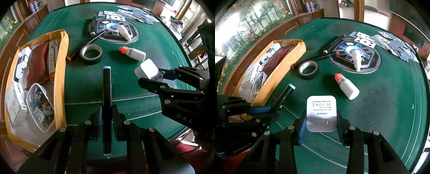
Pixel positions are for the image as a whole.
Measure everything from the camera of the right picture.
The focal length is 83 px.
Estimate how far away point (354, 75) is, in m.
0.204
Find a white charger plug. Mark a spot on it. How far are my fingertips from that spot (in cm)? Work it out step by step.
Where the fingertips would meet: at (322, 113), depth: about 12.9 cm
White charger plug: at (321, 111), depth: about 10.7 cm
Ahead = object depth - fingertip depth = 10.7 - 12.9 = -2.2 cm
Right of the fingertips: about -0.1 cm
Down from the fingertips: about -0.9 cm
Straight-line distance = sqrt(ahead^2 + right^2 + down^2) = sqrt((-2.2)^2 + (-0.1)^2 + (-0.9)^2) = 2.4 cm
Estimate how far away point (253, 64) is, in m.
0.250
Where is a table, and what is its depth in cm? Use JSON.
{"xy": [383, 107], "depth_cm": 15.4}
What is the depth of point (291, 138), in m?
0.066
